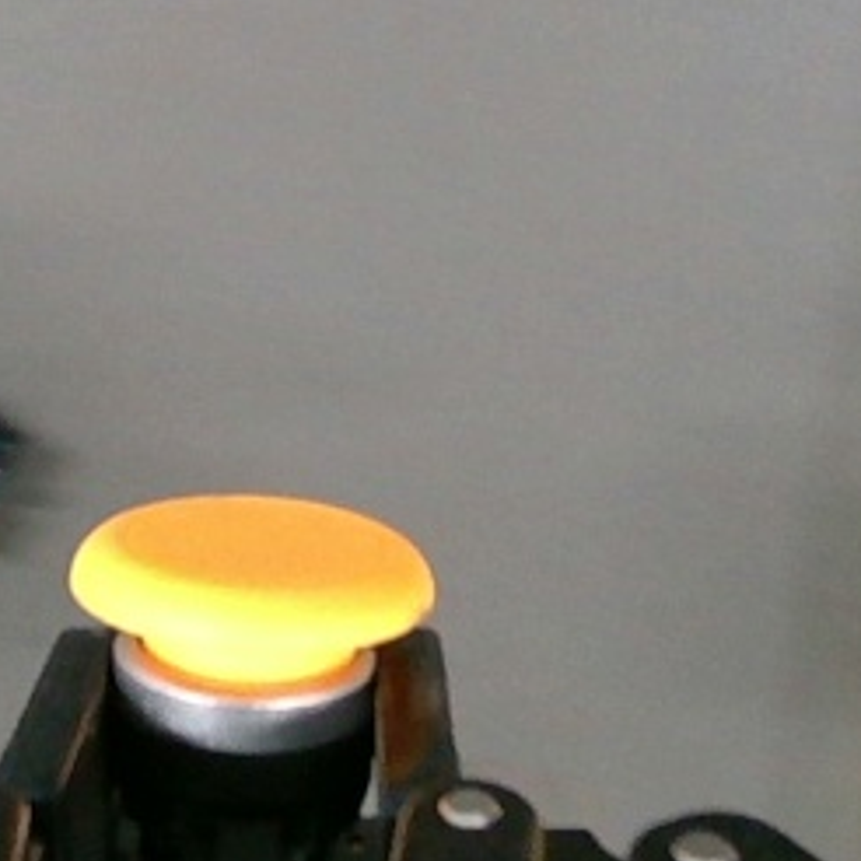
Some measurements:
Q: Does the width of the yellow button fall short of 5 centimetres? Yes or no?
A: Yes
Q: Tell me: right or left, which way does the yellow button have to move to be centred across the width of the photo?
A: right
